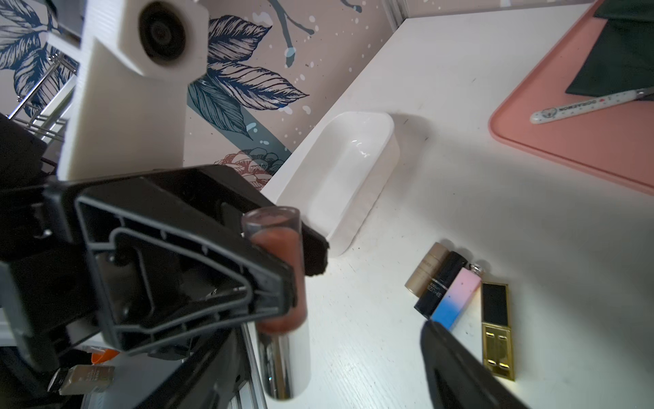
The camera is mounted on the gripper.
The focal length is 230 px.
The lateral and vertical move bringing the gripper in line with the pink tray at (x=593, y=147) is 11.1 inches to the right and 1.1 inches up.
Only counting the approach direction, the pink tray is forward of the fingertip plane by 7.2 inches.
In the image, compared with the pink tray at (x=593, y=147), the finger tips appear lower.
